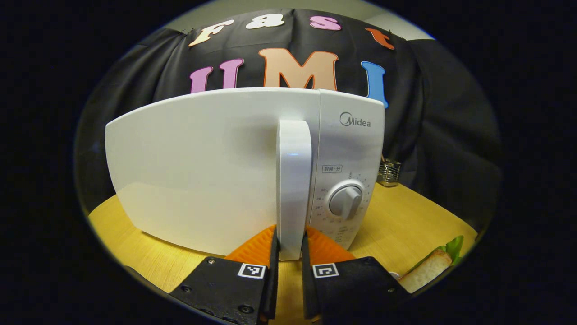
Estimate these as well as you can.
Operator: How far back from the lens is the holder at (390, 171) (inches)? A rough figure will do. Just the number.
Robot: 17
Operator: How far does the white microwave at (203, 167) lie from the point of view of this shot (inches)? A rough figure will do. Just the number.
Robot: 4
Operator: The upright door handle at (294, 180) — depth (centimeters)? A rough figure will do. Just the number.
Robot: 9
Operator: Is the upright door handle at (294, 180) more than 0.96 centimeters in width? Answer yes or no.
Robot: Yes
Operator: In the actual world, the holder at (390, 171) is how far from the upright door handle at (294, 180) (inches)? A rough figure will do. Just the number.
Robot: 20
